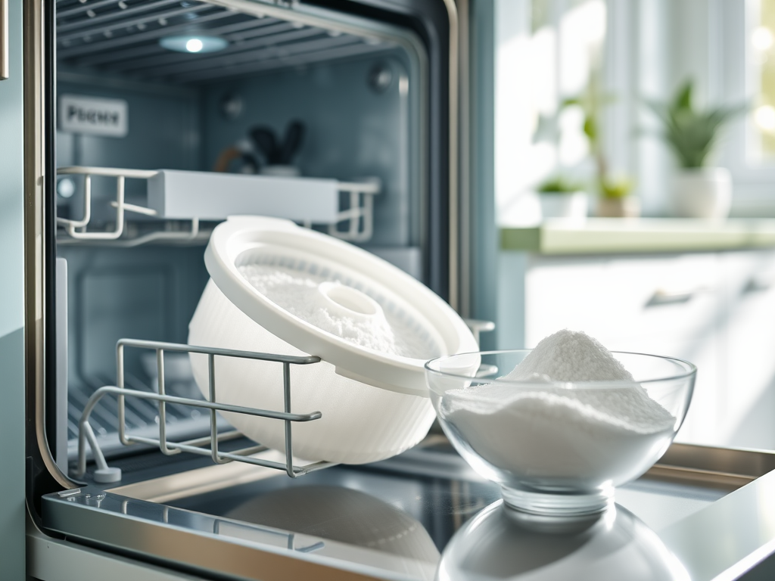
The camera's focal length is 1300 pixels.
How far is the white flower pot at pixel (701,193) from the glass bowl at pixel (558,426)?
about 153 cm
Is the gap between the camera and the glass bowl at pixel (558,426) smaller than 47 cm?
no
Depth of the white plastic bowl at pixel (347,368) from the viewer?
about 105 cm
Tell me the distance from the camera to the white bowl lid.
about 115 cm
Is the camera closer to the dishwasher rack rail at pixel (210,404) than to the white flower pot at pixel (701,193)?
yes
